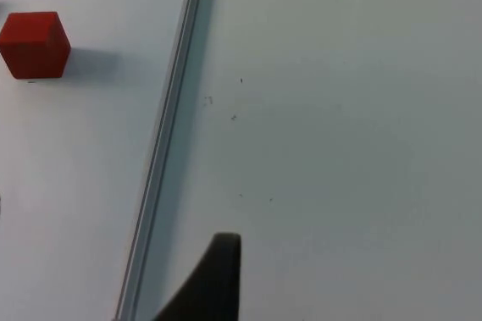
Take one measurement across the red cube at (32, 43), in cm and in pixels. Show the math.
Actual size ≈ 6.6 cm
Opposite edges: (32, 13), (34, 78)
Apparent size = √((34 − 32)² + (78 − 13)²) = 65 px
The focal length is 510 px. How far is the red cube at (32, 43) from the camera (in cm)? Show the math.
Distance = focal length × actual size / apparent size = 510 × 6.6 / 65 = 51.8 cm
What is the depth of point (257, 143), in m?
0.48
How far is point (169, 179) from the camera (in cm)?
46.1
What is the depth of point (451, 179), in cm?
44.7
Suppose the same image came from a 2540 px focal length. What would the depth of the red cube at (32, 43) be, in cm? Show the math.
Distance = focal length × actual size / apparent size = 2540 × 6.6 / 65 = 257.9 cm
